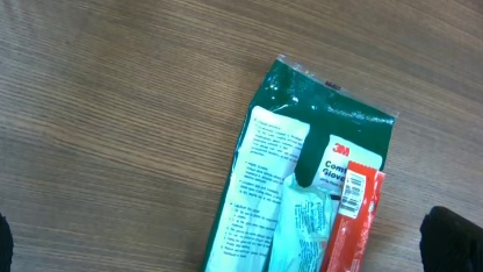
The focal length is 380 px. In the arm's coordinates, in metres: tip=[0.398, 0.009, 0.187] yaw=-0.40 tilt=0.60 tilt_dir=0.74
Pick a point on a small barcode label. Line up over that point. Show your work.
Small barcode label: at (354, 188)
Going straight down, the gripper lands at: (151, 161)
Gap right in the image ≈ 0.144 m
Gap up in the image ≈ -0.018 m
Image right, in the arm's axes = (cos(yaw), sin(yaw)) = (cos(-0.40), sin(-0.40)) = (0.921, -0.389)
Image up, in the arm's axes = (-sin(yaw), cos(yaw)) = (0.389, 0.921)
Move = gap right * image right + gap up * image up = 0.144 * (0.921, -0.389) + (-0.018) * (0.389, 0.921) = (0.126, -0.073) m
Goal = tip + move = (0.398, 0.009) + (0.126, -0.073) = (0.524, -0.064) m
Distance to move = sqrt(0.126^2 + (-0.073)^2) = 0.146 m
Lined up before moving (within 0.02 m)? 0.146 >= 0.02, so no
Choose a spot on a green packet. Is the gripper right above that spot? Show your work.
Green packet: at (312, 130)
Going straight down, the gripper lands at: (151, 161)
Gap right in the image ≈ 0.131 m
Gap up in the image ≈ 0.025 m
Image right, in the arm's axes = (cos(yaw), sin(yaw)) = (cos(-0.40), sin(-0.40)) = (0.921, -0.389)
Image up, in the arm's axes = (-sin(yaw), cos(yaw)) = (0.389, 0.921)
Move = gap right * image right + gap up * image up = 0.131 * (0.921, -0.389) + 0.025 * (0.389, 0.921) = (0.130, -0.028) m
Goal = tip + move = (0.398, 0.009) + (0.130, -0.028) = (0.528, -0.019) m
Distance to move = sqrt(0.130^2 + (-0.028)^2) = 0.133 m
Lined up (within 0.02 m)? 0.133 >= 0.02, so no
